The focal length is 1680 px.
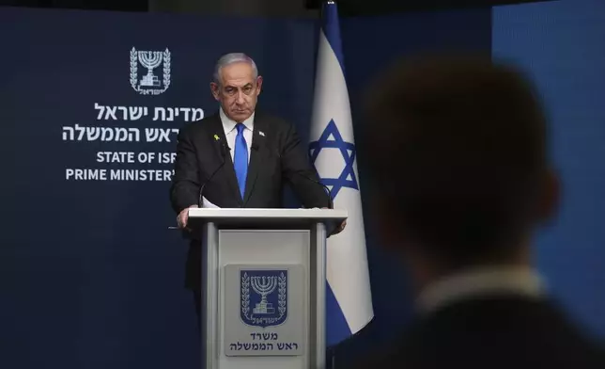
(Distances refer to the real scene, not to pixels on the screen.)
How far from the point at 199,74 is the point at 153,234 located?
3.36ft

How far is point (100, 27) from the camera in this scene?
10.2m

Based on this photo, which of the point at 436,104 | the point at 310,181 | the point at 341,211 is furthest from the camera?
the point at 310,181

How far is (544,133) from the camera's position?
4.14 ft

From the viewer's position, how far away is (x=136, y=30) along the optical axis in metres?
10.3

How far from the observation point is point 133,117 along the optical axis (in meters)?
10.2

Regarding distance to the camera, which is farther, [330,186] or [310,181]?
[330,186]

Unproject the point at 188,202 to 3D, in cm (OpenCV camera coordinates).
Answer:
(-48, 8, 704)

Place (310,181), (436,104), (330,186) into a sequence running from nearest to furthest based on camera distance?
1. (436,104)
2. (310,181)
3. (330,186)

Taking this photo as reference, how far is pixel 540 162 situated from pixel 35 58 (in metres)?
9.05

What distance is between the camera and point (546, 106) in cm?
135

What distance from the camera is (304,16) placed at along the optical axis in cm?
1318

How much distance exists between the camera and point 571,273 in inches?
379

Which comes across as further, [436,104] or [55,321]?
[55,321]

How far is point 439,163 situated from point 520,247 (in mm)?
89

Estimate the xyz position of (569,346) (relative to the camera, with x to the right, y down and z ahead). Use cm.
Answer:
(19, 11, 117)

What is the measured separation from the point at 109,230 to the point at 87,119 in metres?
0.69

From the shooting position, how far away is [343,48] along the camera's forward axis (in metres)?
10.8

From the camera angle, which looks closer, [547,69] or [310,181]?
[310,181]

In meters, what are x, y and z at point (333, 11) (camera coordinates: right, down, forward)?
(0.19, -1.02, 10.00)

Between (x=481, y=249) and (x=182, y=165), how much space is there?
628 cm

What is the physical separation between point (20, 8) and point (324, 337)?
4.65 meters

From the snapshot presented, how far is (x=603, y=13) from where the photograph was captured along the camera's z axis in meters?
9.62
